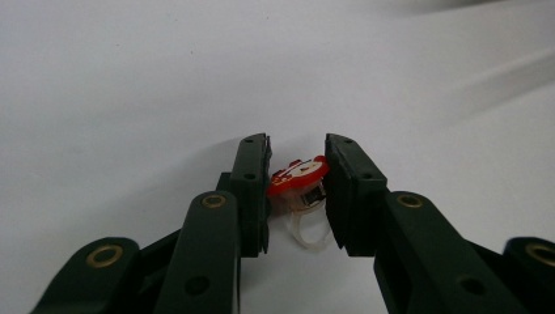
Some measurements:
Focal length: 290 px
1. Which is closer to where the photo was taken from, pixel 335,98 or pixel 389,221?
pixel 389,221
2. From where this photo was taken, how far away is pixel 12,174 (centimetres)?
8.7 cm
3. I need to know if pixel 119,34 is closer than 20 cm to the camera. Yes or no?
yes
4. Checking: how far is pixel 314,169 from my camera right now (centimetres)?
8.9 cm
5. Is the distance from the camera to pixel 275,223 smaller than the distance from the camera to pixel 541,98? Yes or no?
yes
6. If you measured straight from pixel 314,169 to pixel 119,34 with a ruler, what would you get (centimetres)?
9.3 cm
